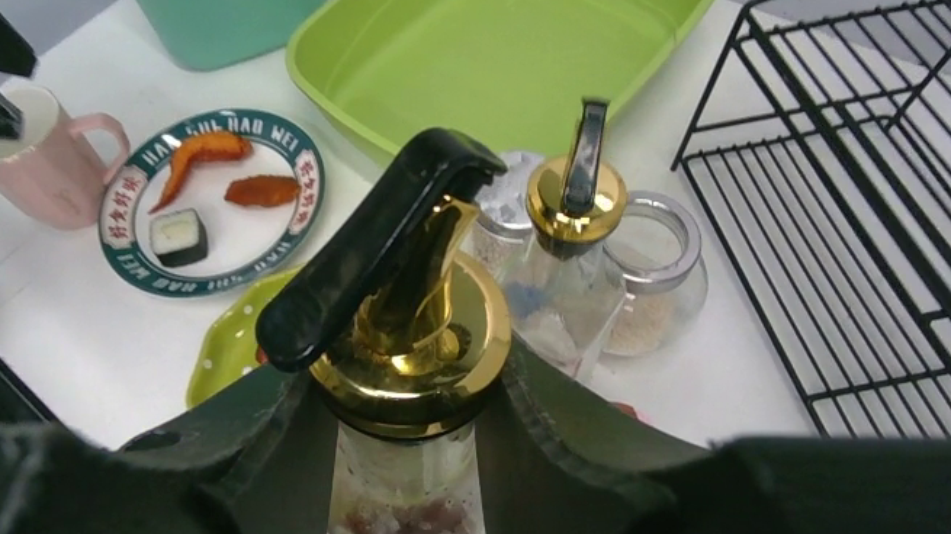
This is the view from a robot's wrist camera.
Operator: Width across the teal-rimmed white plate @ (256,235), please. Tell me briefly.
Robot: 0.198 m or so.
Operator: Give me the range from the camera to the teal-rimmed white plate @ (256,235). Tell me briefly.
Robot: Estimated at 0.535 m.
